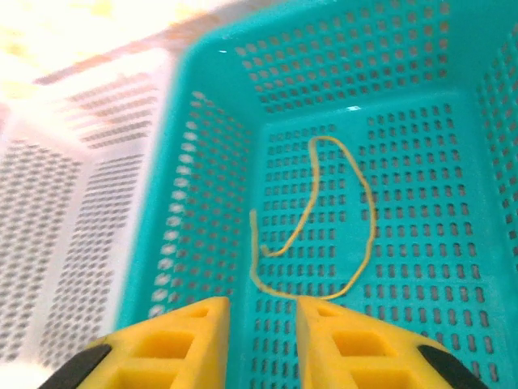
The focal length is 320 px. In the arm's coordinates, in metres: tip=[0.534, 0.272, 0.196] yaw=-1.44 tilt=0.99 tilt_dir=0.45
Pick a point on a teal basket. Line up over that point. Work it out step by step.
Teal basket: at (410, 80)
Spot straight below the gripper: (363, 333)
Offset right in the picture ≈ 0.072 m
Offset up in the picture ≈ 0.198 m
Picture right, in the arm's axes = (cos(yaw), sin(yaw)) = (cos(-1.44), sin(-1.44)) = (0.130, -0.991)
Picture up, in the arm's axes = (-sin(yaw), cos(yaw)) = (0.991, 0.130)
Move = offset right * picture right + offset up * picture up = 0.072 * (0.130, -0.991) + 0.198 * (0.991, 0.130) = (0.206, -0.046) m
Goal = tip + move = (0.534, 0.272) + (0.206, -0.046) = (0.740, 0.226) m
Distance to move = sqrt(0.206^2 + (-0.046)^2) = 0.211 m
Lined up already (within 0.02 m)? 0.211 >= 0.02, so no
